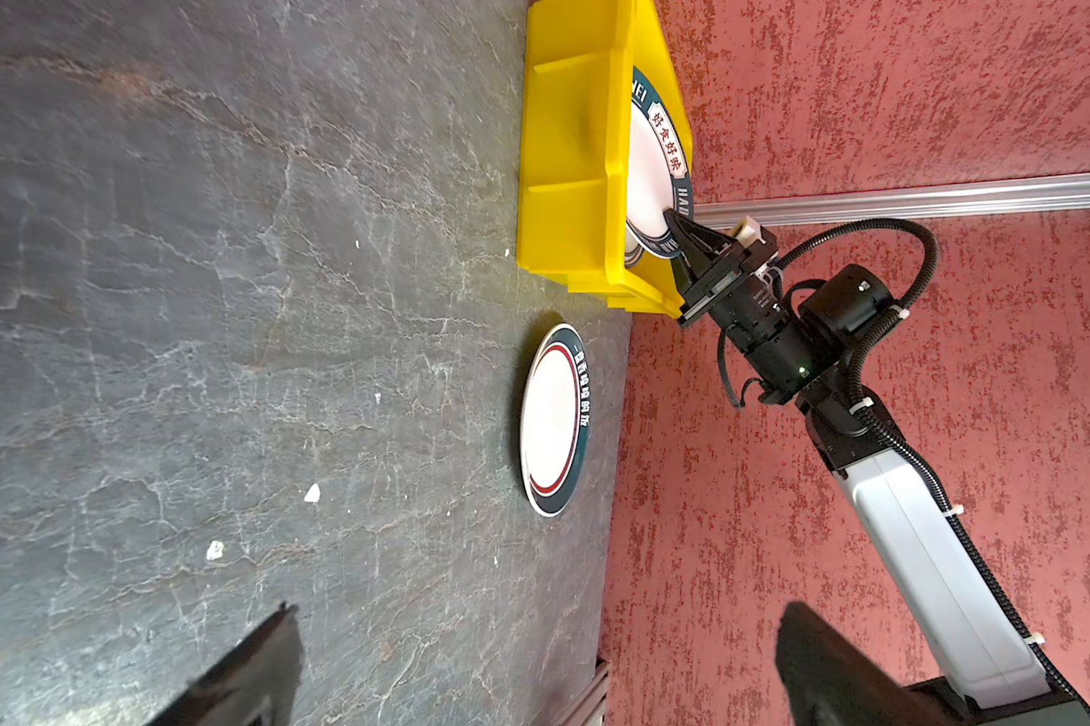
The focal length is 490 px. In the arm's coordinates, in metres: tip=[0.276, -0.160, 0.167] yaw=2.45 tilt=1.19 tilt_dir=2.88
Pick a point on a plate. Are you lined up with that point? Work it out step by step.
Plate: at (556, 381)
Going straight down, the gripper lands at: (81, 513)
Error right in the picture: about 0.391 m
Error up in the picture: about 0.000 m
Picture right, in the arm's axes = (cos(yaw), sin(yaw)) = (cos(2.45), sin(2.45)) = (-0.770, 0.638)
Picture up, in the arm's axes = (-sin(yaw), cos(yaw)) = (-0.638, -0.770)
Move = error right * picture right + error up * picture up = 0.391 * (-0.770, 0.638) + 0.000 * (-0.638, -0.770) = (-0.301, 0.249) m
Target = tip + move = (0.276, -0.160) + (-0.301, 0.249) = (-0.025, 0.089) m
Distance to move = sqrt((-0.301)^2 + 0.249^2) = 0.391 m
Lined up (within 0.02 m)? 0.391 >= 0.02, so no
